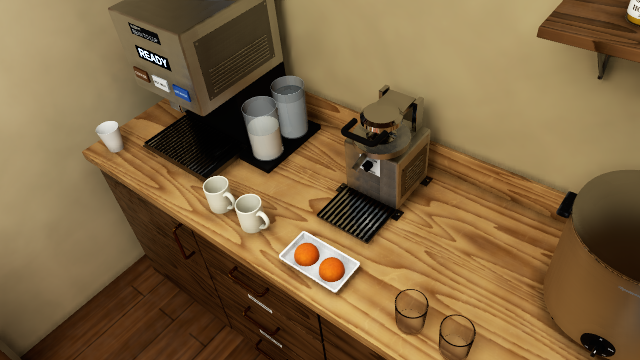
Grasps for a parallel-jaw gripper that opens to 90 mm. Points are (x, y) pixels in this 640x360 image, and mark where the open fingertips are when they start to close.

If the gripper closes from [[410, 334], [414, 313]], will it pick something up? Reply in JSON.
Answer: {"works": true}

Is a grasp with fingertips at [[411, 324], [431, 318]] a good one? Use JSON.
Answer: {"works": false, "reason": "finger_hits_object"}

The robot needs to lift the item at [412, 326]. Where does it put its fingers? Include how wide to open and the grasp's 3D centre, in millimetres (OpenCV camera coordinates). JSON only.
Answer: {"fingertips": [[392, 317], [429, 319]], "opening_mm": 87, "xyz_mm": [217, 332, 1199]}

